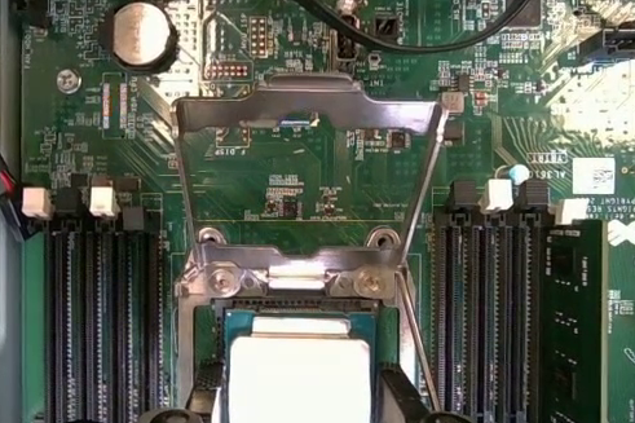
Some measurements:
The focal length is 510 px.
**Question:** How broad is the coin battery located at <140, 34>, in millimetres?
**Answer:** ~24 mm

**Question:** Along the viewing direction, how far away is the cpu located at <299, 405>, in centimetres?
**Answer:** ~15.1 cm

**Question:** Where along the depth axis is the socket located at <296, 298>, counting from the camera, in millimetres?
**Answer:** ~159 mm

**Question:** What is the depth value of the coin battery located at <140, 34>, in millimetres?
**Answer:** ~162 mm

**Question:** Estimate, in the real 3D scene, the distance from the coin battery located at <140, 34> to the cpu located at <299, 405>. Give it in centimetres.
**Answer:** ~12.5 cm

